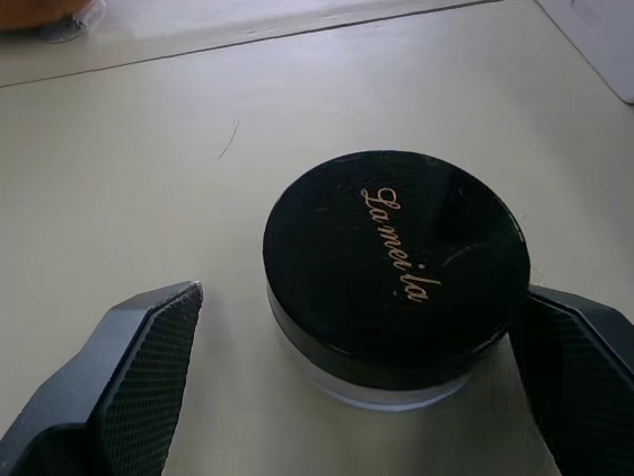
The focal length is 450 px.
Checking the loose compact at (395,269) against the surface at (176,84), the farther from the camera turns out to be the surface at (176,84).
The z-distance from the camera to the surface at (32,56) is 17.8 cm.
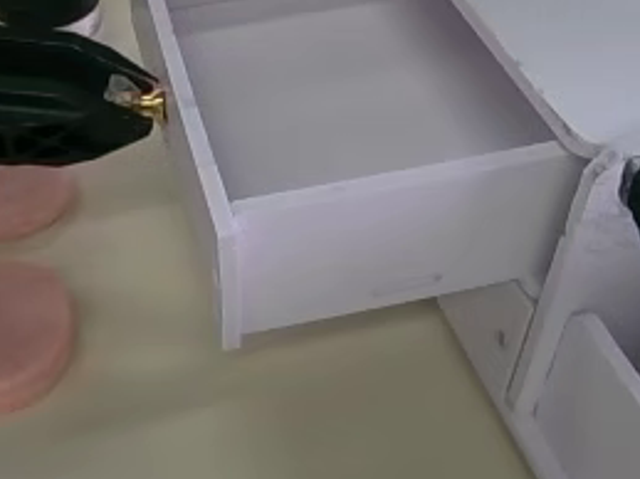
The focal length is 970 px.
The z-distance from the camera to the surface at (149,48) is 29.6 cm.
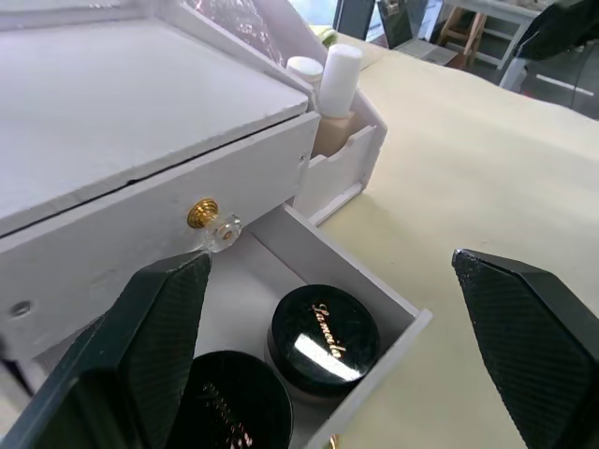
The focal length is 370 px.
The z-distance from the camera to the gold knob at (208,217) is 14.7 cm.
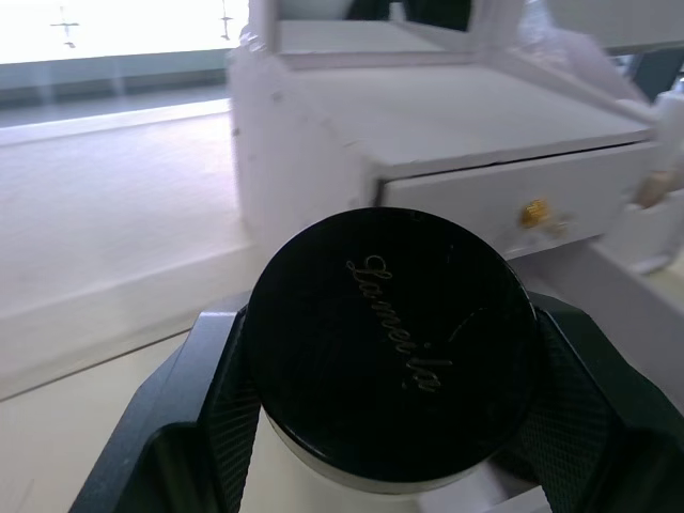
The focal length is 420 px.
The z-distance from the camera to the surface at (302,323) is 7.3 cm.
